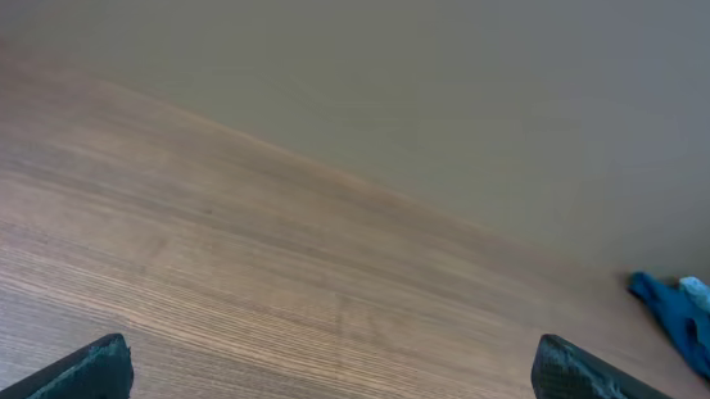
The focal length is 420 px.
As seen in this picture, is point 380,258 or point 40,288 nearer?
point 40,288

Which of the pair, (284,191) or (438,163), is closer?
(284,191)

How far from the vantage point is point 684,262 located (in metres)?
0.743

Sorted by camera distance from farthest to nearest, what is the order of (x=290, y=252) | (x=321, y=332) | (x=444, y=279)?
(x=444, y=279) → (x=290, y=252) → (x=321, y=332)

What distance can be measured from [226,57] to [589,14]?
466mm

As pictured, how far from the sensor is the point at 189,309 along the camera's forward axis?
299 millimetres

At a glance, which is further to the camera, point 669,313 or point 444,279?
point 669,313

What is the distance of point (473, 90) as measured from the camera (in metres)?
0.581

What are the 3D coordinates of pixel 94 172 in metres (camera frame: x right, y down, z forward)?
(-0.248, -0.026, 0.384)

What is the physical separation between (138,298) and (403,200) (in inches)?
16.58

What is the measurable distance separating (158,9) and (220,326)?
427mm

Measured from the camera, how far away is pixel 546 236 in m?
0.708

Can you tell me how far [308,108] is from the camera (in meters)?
0.588

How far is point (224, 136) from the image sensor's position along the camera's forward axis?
1.843 feet

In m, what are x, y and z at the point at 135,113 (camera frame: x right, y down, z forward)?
(-0.277, -0.109, 0.513)

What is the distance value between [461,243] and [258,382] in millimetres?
394

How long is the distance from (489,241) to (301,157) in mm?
312

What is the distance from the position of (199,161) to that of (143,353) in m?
0.274

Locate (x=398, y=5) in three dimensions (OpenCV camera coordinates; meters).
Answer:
(0.054, -0.241, 0.525)

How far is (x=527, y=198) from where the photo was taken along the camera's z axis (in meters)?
0.670

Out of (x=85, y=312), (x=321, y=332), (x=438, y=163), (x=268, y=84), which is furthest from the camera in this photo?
(x=438, y=163)

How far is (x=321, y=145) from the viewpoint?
61.6 centimetres

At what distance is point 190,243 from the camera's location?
359 mm
